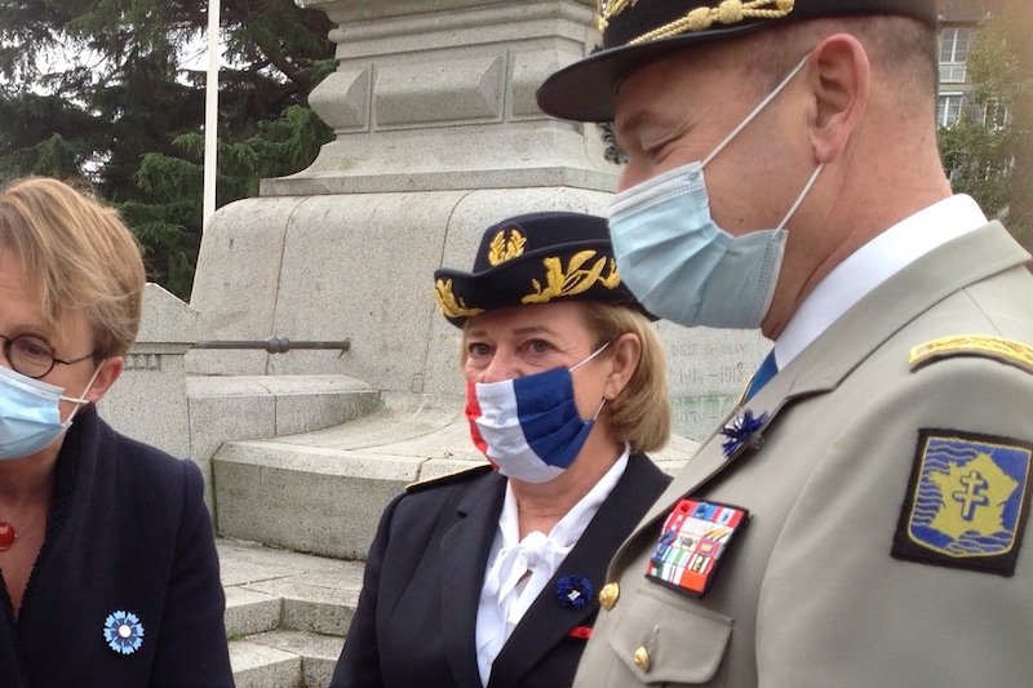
Distance of the officer's peaked cap with gold trim seen at [535, 266] from the lens? Use feet. Just the number. -> 6.7
Depth to the round eyeglasses seen at [12, 347], please. Use feet. Just the number. -> 6.6
